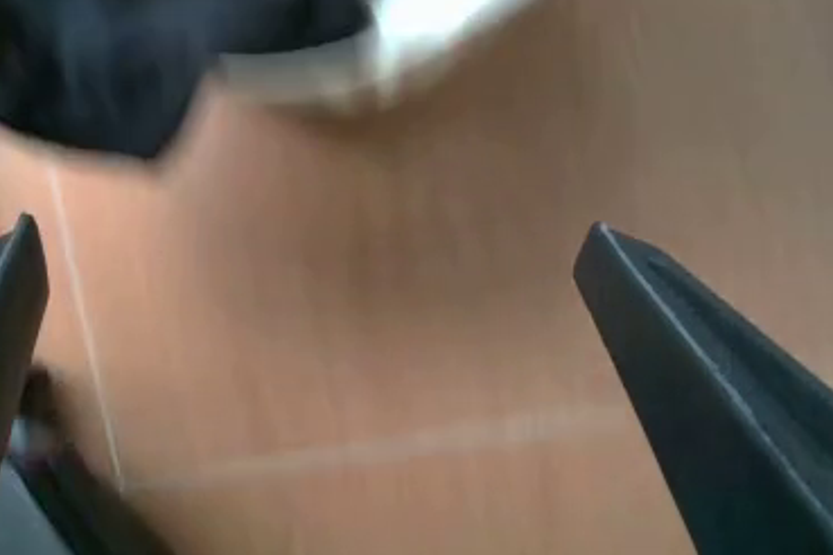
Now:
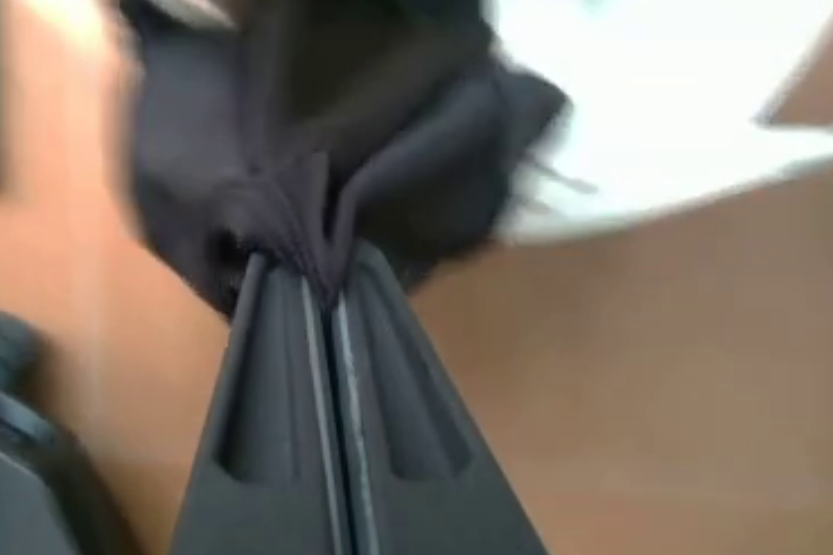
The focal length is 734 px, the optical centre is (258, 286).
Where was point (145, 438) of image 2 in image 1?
[169, 464]
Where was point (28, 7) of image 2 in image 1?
out of view
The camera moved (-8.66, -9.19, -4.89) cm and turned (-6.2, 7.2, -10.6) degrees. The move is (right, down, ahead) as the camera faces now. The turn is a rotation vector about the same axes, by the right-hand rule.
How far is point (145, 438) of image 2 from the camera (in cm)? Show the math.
In image 1: (169, 464)
Lens distortion: small
Without the rotation = (169, 464) rotated by (6.2, -7.2, 10.6) degrees = (52, 358)
Disparity in x = 52 − 145 = -93 px
Pixels from centre = 52 − 258 = -206 px
Depth = (focal length × move right − pixels from centre × move ahead) / disparity = (734 × (-8.66) − (-206) × (-4.89)) / (-93) = (-6356.44 − 1007.34) / (-93) = -7363.78 / (-93) = 79.2 cm
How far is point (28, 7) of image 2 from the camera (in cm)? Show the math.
In image 1: out of view, so can't triangulate
Depth ≈ 69.9 cm
